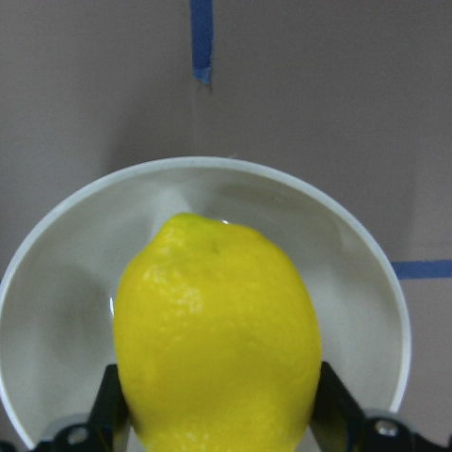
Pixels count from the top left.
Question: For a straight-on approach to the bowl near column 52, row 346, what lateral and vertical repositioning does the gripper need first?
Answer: I'd say 6.9 centimetres left and 0.5 centimetres up.

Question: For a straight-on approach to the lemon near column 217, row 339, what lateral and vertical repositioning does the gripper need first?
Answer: I'd say 0.3 centimetres left and 3.2 centimetres up.

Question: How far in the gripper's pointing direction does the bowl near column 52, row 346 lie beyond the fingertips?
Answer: 2.9 centimetres along the approach axis.

